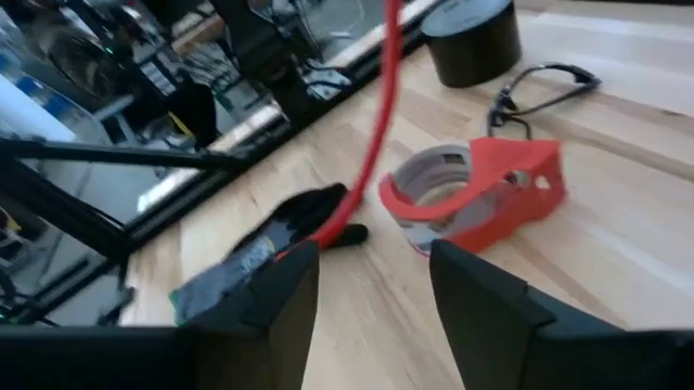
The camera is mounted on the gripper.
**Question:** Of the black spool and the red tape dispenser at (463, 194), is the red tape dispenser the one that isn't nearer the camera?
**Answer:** no

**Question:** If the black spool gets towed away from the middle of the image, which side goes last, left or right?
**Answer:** left

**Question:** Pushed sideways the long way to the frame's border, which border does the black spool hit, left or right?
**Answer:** left

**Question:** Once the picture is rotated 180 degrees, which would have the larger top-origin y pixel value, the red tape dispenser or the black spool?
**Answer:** the black spool

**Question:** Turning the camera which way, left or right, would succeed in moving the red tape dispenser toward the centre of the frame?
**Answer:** right

